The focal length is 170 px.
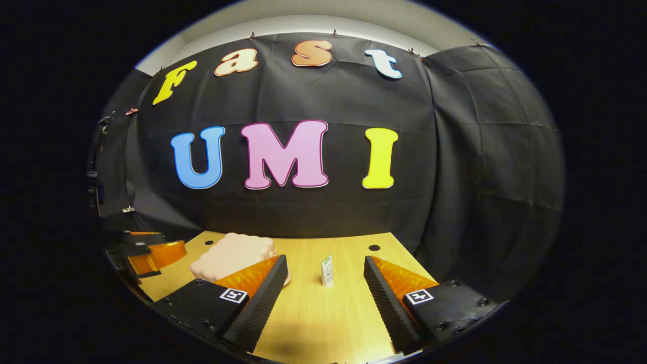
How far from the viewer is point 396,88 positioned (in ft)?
2.140

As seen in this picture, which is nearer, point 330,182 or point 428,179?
point 330,182

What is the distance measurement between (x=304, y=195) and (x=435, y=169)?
29.70 inches

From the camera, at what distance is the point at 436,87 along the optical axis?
25.72 inches

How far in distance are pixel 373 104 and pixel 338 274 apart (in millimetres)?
841

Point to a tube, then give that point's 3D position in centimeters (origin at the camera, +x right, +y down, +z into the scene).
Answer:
[327, 270], at (0.8, 28.4, 42.1)

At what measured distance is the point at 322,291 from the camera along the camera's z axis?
0.432 metres

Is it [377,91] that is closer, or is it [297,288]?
[297,288]

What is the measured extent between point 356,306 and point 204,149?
0.884 metres

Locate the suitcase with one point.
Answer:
(230, 260)

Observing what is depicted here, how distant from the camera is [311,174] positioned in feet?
2.172

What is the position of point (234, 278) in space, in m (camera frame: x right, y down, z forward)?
(-0.066, 0.077, 0.087)

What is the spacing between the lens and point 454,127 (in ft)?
2.051

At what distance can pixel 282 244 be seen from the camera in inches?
29.08

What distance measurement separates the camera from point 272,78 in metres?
0.542

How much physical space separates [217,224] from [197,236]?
7.56 inches

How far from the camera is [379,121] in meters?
0.670

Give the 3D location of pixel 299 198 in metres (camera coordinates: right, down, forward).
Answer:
(-0.106, 0.060, 0.694)
